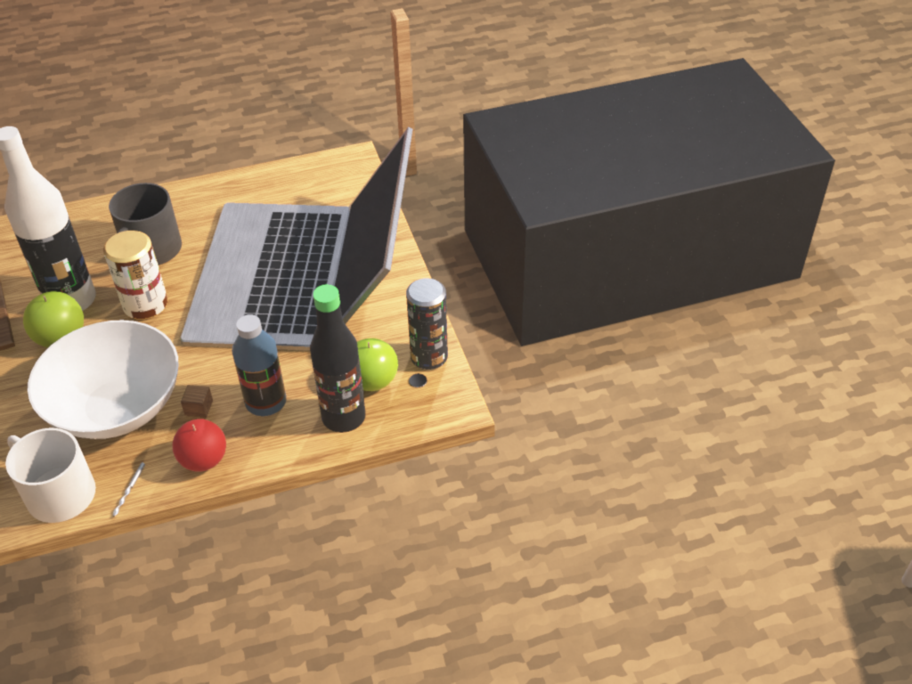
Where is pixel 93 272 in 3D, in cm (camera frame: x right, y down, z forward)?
(-55.6, -10.7, 167.7)

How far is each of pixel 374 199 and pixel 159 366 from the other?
39.7cm

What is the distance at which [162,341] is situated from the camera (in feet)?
4.919

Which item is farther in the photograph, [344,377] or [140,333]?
[140,333]

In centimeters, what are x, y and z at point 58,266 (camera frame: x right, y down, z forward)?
(-56.3, -10.7, 154.6)

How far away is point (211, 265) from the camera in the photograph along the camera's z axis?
166.4 centimetres

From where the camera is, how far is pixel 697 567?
7.488 ft

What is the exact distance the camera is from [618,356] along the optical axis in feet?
8.822

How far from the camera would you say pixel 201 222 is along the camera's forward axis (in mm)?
1752

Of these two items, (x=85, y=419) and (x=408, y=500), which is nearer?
(x=85, y=419)

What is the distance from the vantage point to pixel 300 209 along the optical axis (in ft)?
5.744

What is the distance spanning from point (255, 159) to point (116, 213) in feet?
5.308

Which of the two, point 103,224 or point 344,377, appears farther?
point 103,224

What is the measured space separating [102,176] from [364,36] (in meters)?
1.039

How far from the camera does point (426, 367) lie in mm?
1520

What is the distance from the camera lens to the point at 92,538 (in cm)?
137.4

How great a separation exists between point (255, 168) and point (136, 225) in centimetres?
28.6

